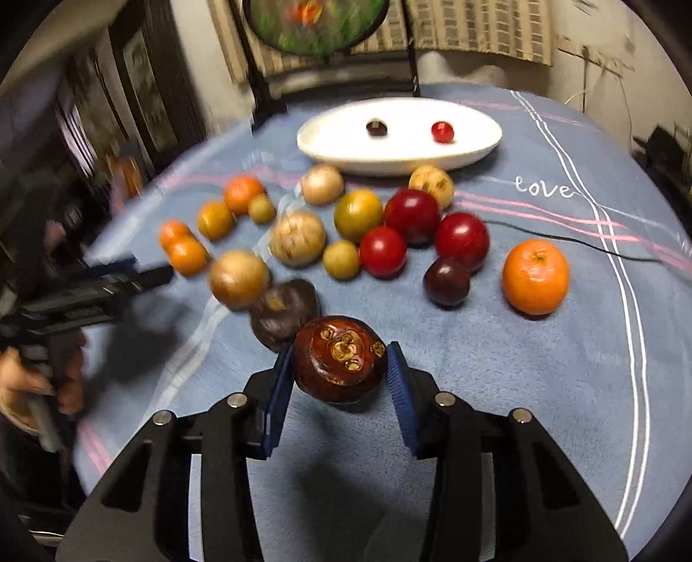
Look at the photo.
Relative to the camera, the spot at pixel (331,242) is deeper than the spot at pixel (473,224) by 62 millimetres.
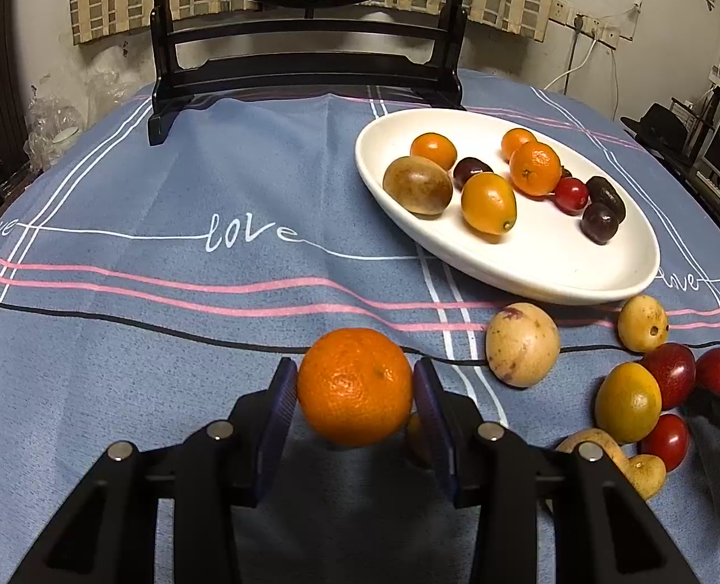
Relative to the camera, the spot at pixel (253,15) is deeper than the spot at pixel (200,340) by 540 millimetres.
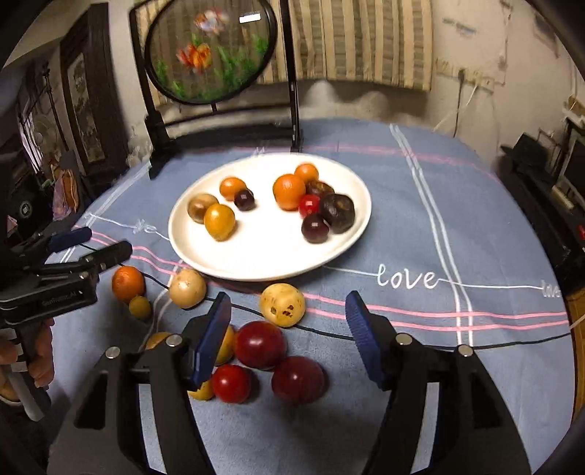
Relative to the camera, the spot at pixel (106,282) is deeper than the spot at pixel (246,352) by 89 millimetres.
